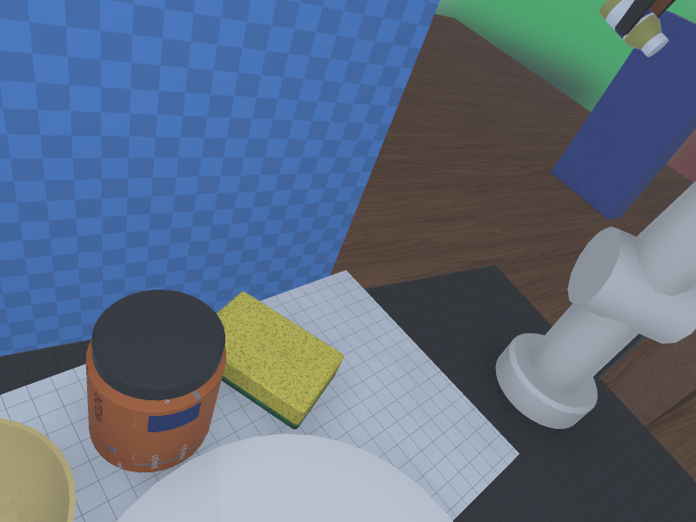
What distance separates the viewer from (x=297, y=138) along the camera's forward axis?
73.9 cm

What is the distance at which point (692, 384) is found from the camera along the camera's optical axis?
1.51 metres

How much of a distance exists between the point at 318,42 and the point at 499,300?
1.327 ft

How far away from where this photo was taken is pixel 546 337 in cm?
46.4

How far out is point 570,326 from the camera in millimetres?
434

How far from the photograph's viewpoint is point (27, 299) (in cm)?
70.9

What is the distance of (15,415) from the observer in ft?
1.08

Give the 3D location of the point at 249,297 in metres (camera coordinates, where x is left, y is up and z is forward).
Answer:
(0.087, -0.032, 0.432)

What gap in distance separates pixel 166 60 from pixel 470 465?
533mm

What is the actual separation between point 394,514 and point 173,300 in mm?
213

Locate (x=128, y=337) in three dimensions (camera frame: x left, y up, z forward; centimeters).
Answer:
(12.6, -4.4, 28.3)

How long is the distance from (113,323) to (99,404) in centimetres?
4.7

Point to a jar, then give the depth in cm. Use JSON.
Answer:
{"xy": [153, 378], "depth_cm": 26.9}

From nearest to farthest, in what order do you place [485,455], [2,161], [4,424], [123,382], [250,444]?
[123,382], [4,424], [250,444], [485,455], [2,161]

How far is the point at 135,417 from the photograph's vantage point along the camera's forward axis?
278 millimetres

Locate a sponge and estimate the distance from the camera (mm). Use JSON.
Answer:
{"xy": [275, 359], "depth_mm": 393}

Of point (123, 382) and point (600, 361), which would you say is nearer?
point (123, 382)

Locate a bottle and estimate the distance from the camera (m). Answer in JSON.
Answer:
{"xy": [642, 30], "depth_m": 0.665}

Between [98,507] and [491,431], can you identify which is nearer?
[98,507]

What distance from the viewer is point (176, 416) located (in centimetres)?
28.7
